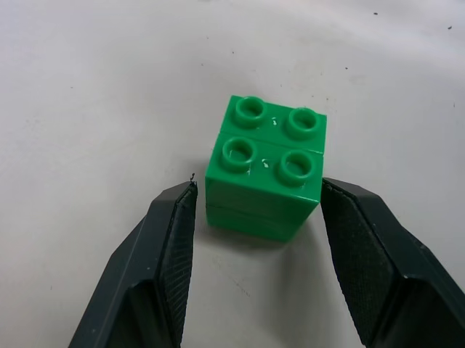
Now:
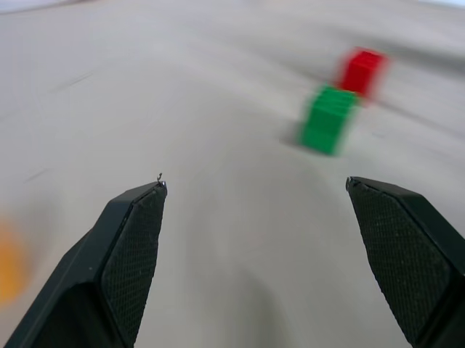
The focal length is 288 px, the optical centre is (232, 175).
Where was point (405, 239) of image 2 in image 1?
on the gripper
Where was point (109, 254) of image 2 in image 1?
on the gripper
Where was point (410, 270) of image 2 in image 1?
on the gripper
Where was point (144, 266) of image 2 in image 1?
on the gripper
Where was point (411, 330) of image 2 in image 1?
on the gripper
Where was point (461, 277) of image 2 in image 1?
on the gripper
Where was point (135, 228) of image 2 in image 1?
on the gripper
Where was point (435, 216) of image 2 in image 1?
on the gripper
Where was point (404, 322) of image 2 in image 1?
on the gripper
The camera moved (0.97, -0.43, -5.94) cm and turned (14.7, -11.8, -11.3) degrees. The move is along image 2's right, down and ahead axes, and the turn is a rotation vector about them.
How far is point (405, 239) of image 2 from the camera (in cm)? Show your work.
Same point in image 1: it moves with the camera, so can't triangulate
Depth ~ 6.9 cm
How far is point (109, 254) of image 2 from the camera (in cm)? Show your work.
Same point in image 1: it moves with the camera, so can't triangulate
Depth ~ 6.1 cm
